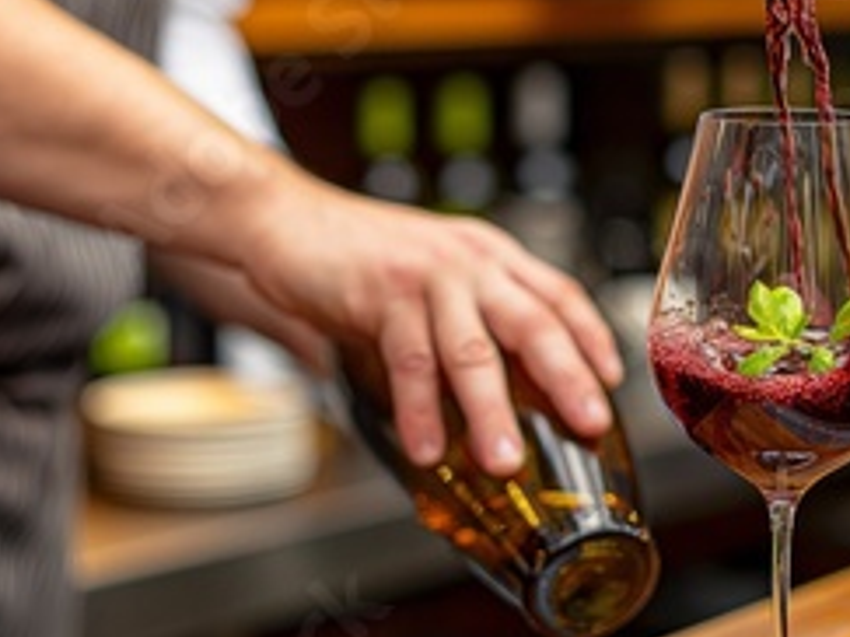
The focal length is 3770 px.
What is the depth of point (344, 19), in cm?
242.0
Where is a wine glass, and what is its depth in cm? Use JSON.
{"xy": [781, 369], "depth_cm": 120.0}
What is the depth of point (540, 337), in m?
1.32
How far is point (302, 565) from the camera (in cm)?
218.7
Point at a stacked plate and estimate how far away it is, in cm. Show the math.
Pixel: (201, 439)
Edge pixels: (85, 428), (316, 442)
Size in pixels = √((316 - 85)² + (442 - 428)²) = 231 px
Actual size ≈ 13.6 cm
Depth = focal length · actual size / size in pixels = 3770 · 13.6 / 231 = 222.0 cm
